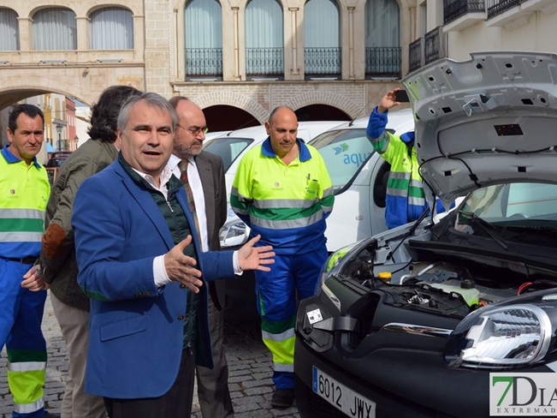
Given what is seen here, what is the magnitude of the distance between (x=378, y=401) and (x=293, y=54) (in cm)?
2297

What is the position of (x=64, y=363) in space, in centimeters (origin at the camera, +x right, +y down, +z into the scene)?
(-181, 131, 566)

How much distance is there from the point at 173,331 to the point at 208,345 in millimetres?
333

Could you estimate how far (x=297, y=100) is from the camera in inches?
973

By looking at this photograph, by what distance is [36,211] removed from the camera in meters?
4.38

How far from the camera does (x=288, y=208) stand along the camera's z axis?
4.78 metres

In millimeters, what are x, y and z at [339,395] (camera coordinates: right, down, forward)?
(268, 821, 2957)

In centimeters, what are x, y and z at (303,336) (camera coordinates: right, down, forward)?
(13, 65, 341)

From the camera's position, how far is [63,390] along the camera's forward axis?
5.00 m

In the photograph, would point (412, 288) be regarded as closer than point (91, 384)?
No

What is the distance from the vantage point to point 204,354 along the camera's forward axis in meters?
2.89

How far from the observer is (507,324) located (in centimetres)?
244

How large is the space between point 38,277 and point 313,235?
74.7 inches

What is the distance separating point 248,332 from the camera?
6.48 m

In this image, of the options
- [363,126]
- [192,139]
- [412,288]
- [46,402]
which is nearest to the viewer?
[412,288]

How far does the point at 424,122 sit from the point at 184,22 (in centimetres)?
2241

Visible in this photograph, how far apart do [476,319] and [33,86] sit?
25.5 meters

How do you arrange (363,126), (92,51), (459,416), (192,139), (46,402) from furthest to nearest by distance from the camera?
(92,51)
(363,126)
(46,402)
(192,139)
(459,416)

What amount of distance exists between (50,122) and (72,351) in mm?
51853

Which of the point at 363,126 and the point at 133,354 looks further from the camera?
the point at 363,126

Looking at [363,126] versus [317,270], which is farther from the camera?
[363,126]

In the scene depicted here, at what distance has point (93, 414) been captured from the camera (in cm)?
352

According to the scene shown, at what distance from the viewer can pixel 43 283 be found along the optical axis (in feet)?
12.9
